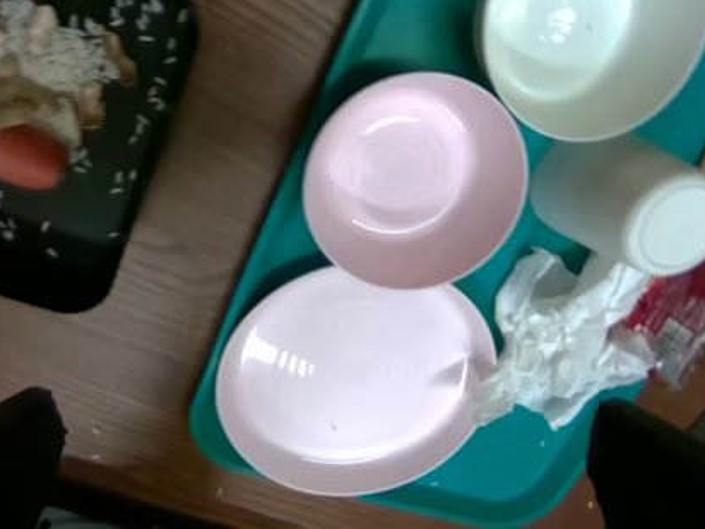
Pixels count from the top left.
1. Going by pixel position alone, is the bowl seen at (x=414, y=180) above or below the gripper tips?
The bowl seen at (x=414, y=180) appears above the gripper tips in the image.
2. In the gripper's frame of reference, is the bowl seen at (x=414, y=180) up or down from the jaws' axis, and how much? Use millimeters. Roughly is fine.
Move 53 mm down.
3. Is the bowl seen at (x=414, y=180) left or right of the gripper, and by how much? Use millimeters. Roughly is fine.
It comes to 53 mm right.
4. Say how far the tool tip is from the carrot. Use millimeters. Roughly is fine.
Close to 252 mm.
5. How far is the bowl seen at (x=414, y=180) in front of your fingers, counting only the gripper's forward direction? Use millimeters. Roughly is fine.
About 242 mm, forward only.
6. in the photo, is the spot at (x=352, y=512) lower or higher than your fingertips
In the photo, the spot at (x=352, y=512) appears lower than the fingertips.
